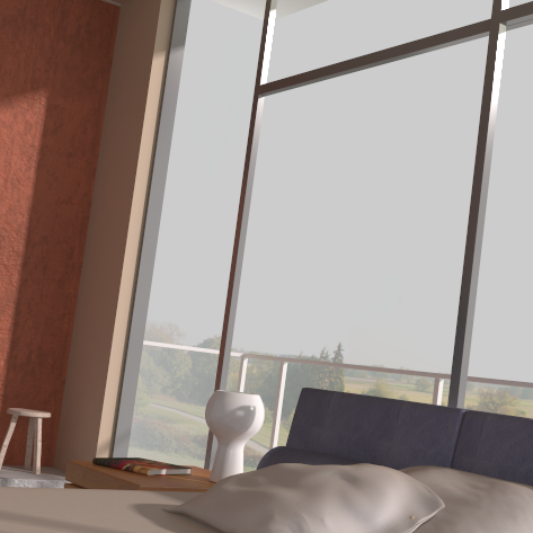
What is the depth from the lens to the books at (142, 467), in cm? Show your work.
Edges: (93, 458), (189, 474)
Actual size parallel to the image plane ≈ 37.5 cm
Size in pixels = √((189 − 93)² + (474 − 458)²) = 97 px
Focal length ≈ 1000 px
Depth = focal length × actual size ÷ size in pixels = 1000 × 37.5 ÷ 97 = 386.6 cm
